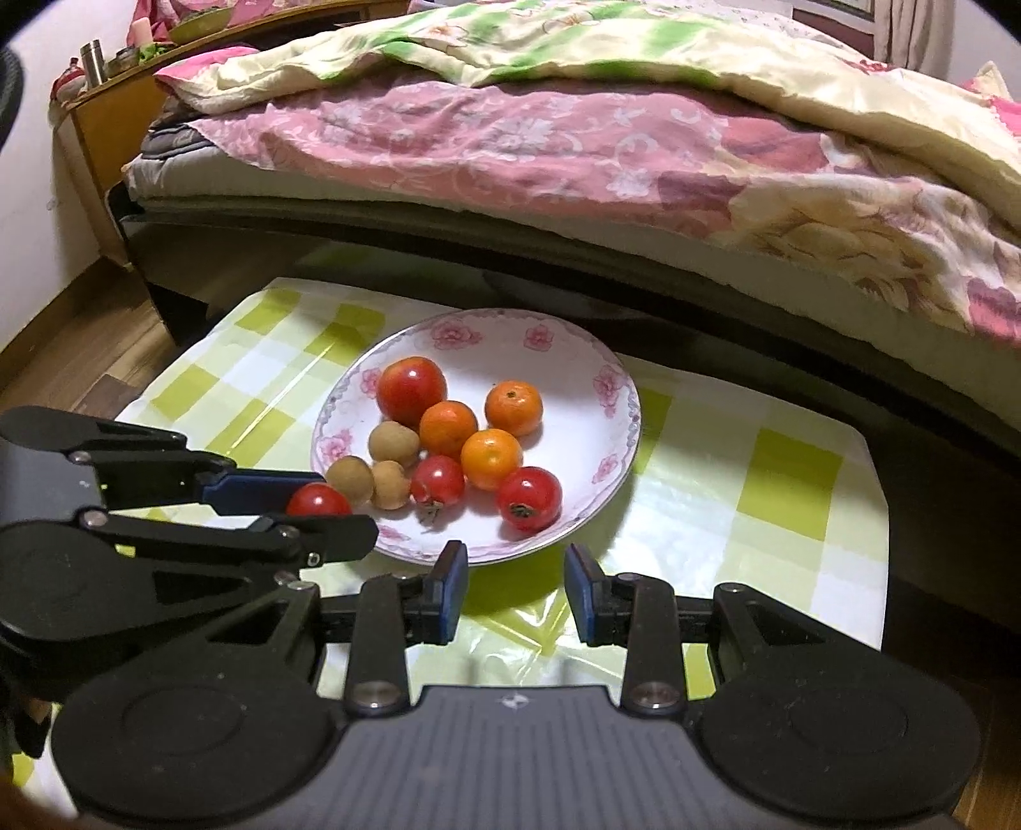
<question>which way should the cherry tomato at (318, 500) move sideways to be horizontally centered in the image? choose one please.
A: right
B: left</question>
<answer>A</answer>
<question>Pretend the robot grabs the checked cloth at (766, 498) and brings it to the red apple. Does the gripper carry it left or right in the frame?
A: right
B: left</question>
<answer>B</answer>
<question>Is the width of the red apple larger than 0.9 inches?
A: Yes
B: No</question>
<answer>A</answer>
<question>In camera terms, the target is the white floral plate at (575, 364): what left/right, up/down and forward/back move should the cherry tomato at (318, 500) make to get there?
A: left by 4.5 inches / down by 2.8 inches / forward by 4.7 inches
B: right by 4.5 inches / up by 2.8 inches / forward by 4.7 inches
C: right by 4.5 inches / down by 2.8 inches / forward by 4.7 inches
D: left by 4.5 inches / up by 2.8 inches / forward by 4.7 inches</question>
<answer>B</answer>
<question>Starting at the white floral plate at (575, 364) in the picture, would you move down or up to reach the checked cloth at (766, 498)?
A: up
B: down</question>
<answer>B</answer>
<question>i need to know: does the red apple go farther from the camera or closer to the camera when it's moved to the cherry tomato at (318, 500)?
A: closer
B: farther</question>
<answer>A</answer>
